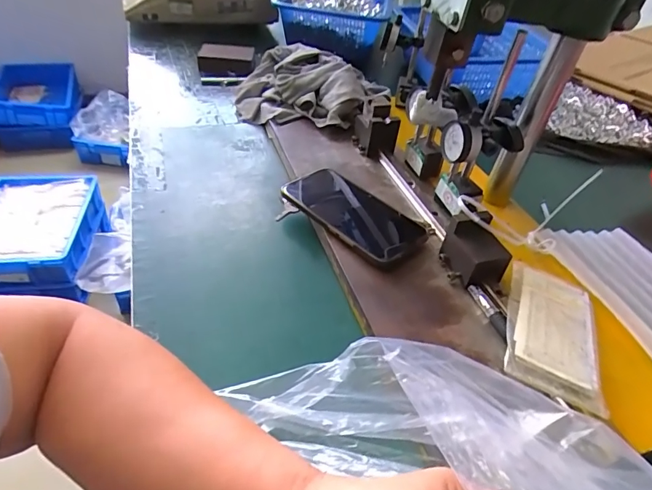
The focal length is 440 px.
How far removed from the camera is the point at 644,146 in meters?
0.70

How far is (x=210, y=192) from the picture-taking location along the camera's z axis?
0.54 metres

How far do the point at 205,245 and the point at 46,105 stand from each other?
208.2 centimetres

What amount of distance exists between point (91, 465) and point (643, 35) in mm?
1126

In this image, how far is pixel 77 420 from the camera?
263mm

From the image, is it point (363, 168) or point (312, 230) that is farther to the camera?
point (363, 168)

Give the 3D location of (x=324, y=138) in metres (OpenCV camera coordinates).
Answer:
(-0.002, -0.148, 0.613)

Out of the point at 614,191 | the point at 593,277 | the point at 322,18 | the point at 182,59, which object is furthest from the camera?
the point at 182,59

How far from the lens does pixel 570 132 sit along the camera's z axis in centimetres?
71.3

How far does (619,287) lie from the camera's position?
0.44 meters

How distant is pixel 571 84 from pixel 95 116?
1.94 metres

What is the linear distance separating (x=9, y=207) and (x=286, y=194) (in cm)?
127.6

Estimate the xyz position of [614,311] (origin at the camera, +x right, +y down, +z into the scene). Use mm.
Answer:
(263, 61, 403)

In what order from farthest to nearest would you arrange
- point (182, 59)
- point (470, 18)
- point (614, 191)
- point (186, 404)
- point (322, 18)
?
point (182, 59) → point (322, 18) → point (614, 191) → point (470, 18) → point (186, 404)

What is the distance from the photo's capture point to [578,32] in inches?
15.13

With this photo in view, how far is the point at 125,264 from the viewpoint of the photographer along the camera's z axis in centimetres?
130.7

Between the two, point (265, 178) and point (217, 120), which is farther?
point (217, 120)

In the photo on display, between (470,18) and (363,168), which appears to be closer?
(470,18)

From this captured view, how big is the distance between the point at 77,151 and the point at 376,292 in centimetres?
202.4

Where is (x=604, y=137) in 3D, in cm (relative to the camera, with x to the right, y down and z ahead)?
(44.8, -17.3, 71.1)

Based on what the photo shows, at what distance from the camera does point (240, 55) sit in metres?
0.85

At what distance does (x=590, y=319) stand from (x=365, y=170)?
29.6 centimetres

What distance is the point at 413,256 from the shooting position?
17.50 inches
